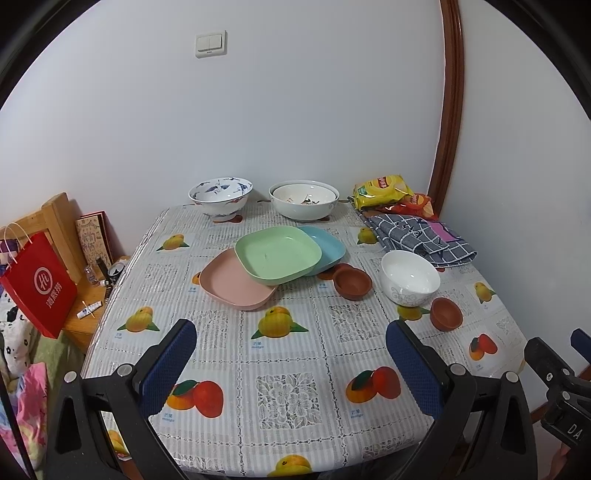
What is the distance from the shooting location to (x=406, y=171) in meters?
0.717

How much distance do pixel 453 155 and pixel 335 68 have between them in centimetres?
51.6

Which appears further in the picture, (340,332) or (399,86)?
(399,86)

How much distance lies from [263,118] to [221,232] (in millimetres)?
358

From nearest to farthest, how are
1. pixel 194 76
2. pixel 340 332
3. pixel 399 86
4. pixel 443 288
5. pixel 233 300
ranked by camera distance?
pixel 340 332 → pixel 233 300 → pixel 443 288 → pixel 194 76 → pixel 399 86

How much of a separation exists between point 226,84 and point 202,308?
23.68 inches

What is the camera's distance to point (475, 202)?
0.570 meters

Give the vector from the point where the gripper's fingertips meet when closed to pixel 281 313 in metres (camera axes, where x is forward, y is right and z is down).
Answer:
(0.240, -0.018, 0.059)

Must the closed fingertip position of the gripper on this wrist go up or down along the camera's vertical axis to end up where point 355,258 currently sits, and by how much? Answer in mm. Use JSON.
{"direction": "up", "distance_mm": 32}

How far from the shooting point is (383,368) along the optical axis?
0.288m

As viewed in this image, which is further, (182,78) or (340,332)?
(182,78)

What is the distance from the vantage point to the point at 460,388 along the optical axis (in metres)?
0.053

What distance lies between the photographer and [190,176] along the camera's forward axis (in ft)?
2.112

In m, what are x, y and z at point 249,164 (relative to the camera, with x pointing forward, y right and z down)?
(0.654, -0.130, -0.287)

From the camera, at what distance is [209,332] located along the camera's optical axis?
33.0 cm

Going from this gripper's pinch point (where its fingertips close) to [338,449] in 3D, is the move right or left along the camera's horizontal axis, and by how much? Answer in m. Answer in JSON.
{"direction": "right", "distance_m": 0.057}

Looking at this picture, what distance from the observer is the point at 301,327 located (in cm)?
35.0

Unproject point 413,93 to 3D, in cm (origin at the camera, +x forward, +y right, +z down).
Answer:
(54.1, 41.3, -55.5)

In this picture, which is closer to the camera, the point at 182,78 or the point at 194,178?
the point at 182,78

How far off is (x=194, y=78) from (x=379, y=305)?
0.755 m

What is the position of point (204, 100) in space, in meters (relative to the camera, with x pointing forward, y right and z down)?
(0.513, -0.256, -0.458)

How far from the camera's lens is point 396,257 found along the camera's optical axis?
0.423 metres

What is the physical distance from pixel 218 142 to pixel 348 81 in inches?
17.42

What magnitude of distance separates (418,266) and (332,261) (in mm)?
181

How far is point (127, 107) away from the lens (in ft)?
1.502

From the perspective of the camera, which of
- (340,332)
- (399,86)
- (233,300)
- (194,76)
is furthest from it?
(399,86)

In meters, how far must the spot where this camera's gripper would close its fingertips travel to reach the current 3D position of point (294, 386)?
0.195
